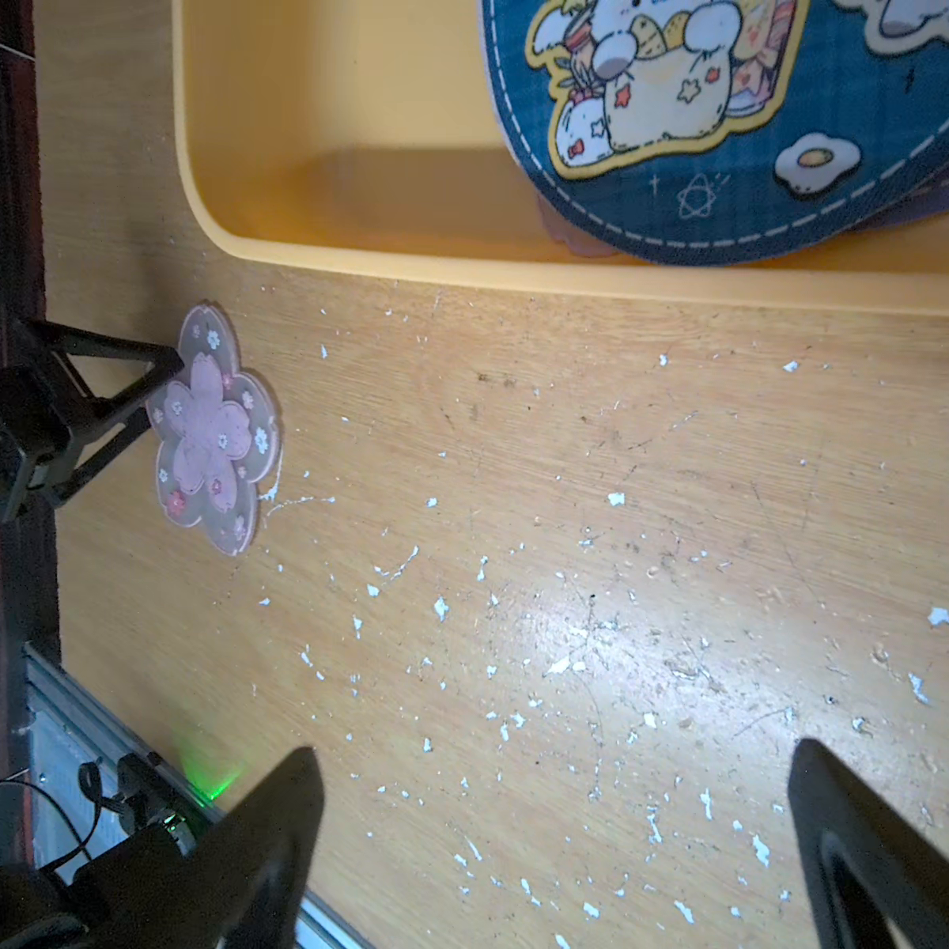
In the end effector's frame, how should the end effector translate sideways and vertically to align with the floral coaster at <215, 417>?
Left by 21.6 centimeters and down by 3.9 centimeters
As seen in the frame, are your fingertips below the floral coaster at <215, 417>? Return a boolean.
True
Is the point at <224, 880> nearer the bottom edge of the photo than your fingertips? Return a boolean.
True
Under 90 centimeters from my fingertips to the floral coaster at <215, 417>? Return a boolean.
True
